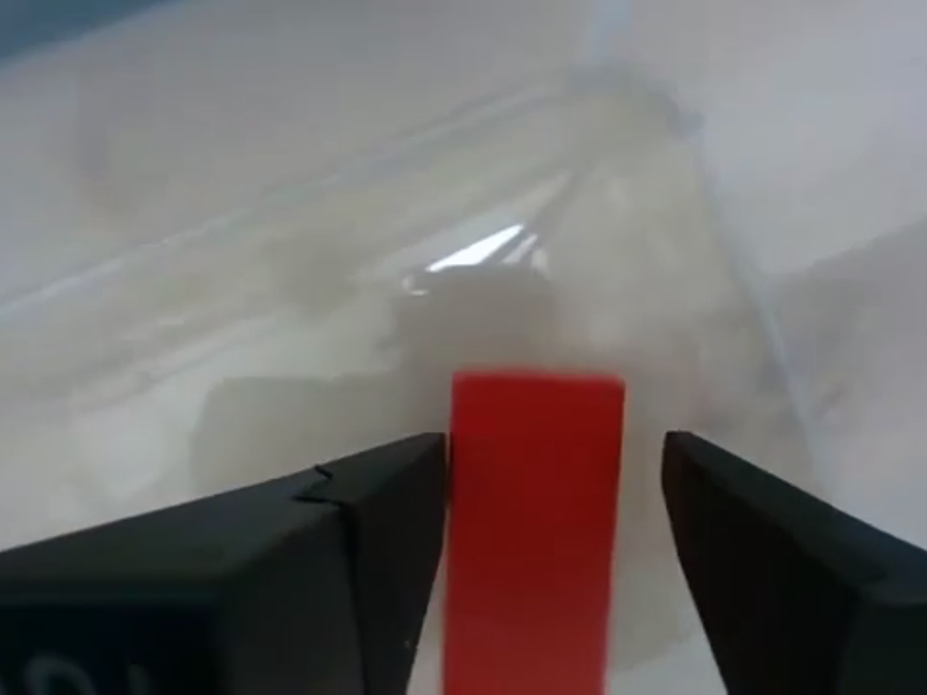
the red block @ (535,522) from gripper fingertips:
1.3cm
